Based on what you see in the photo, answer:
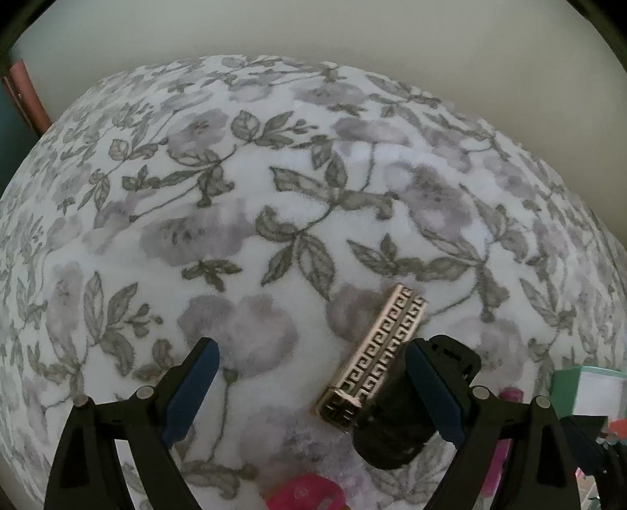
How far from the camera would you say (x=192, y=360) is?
85mm

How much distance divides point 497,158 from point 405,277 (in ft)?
0.657

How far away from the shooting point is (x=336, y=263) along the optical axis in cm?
14.5

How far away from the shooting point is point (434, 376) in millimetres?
78

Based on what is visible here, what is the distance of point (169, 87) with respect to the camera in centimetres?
24.3

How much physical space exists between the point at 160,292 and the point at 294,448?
118mm

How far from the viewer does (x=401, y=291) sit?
12.6 centimetres

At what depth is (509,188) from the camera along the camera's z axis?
18.8 centimetres

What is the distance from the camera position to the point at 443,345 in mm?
108

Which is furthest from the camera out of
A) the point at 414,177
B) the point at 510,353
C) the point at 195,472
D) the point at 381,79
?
the point at 381,79

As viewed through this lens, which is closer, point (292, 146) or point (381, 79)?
point (292, 146)

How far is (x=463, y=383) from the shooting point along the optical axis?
2.71 inches

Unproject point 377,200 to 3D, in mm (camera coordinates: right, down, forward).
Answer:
(44, -38, 165)

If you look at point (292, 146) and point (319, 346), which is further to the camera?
point (292, 146)

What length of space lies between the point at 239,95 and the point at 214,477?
32.4 centimetres

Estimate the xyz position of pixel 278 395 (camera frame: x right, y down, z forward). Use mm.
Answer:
(-18, 72, 114)

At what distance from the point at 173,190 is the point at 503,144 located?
35.7cm

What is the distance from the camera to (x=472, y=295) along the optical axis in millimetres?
140

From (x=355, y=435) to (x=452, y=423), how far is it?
51mm

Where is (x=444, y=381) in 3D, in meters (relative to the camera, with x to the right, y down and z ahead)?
(0.047, 0.044, 0.072)

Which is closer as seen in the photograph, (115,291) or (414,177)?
(115,291)

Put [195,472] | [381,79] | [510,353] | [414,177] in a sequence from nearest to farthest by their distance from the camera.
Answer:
[195,472]
[510,353]
[414,177]
[381,79]

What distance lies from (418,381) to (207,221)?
0.151 meters
